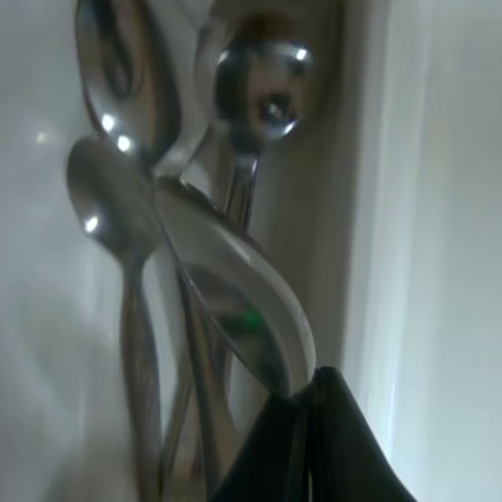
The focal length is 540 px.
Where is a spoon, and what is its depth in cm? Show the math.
Location: (268, 53)
Endpoints: (197, 61), (316, 108)
Apparent size = sqrt((316 - 197)^2 + (108 - 61)^2) = 128 px
Physical size: about 3.9 cm
Distance from the camera = focal length * physical size / apparent size = 540 * 3.9 / 128 = 16.5 cm
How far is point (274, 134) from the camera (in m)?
0.164
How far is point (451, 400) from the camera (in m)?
0.170
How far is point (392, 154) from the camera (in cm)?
16.9
